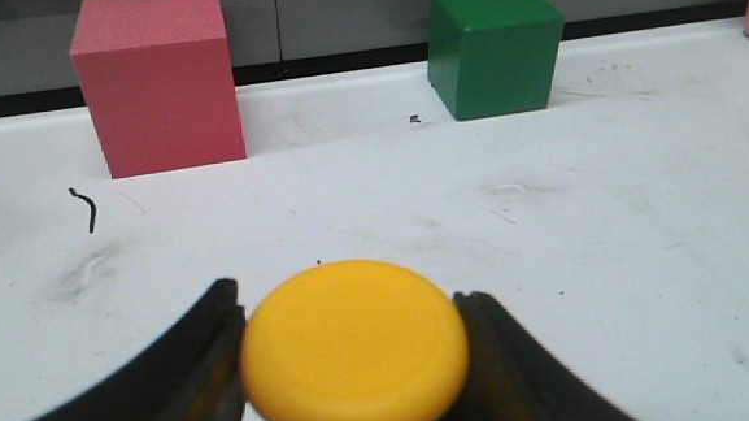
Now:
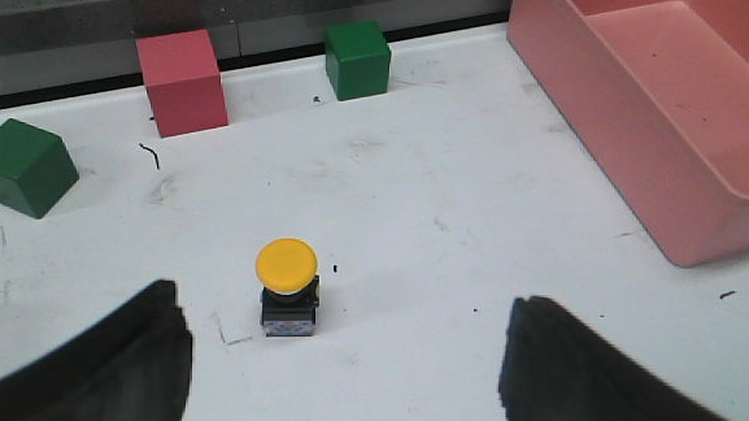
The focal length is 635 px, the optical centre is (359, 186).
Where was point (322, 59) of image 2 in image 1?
[423, 65]
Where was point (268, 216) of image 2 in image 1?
hidden
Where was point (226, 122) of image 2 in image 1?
[243, 153]
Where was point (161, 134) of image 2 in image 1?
[114, 171]
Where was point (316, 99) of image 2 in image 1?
[413, 119]
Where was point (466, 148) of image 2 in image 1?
[747, 197]
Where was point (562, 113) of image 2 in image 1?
out of view
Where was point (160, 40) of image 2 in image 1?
out of view
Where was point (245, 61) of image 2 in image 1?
[290, 70]
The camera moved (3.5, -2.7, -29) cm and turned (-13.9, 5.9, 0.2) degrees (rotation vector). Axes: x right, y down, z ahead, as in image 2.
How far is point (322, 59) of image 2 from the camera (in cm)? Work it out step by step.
In image 1: (423, 65)
Lens distortion: small
With the camera's turn undone = (423, 65) rotated by (13.9, -5.9, -0.2) degrees = (359, -105)
Parallax in y = -105 − 59 = -164 px
Pixels from centre = -105 − 186 = -291 px
Depth = (focal length × move down − pixels from centre × move ahead) ÷ parallax = (635 × (-2.7) − (-291) × (-29)) ÷ (-164) = (-1714.5 − 8439) ÷ (-164) = -10153.5 ÷ (-164) = 61.9 cm
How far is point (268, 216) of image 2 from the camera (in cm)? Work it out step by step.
In image 1: hidden, so can't triangulate
Depth by eye ≈ 50.3 cm
